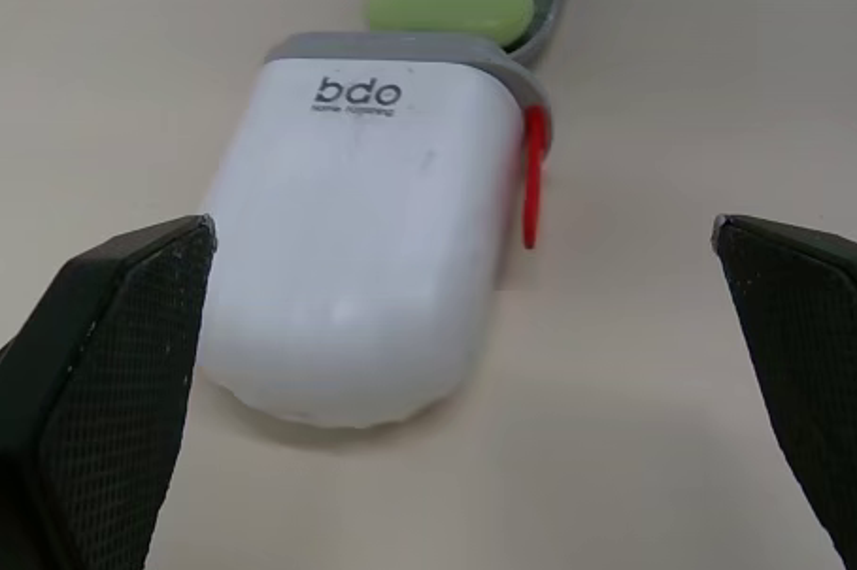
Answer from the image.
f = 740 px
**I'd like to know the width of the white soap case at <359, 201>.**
6.5 centimeters

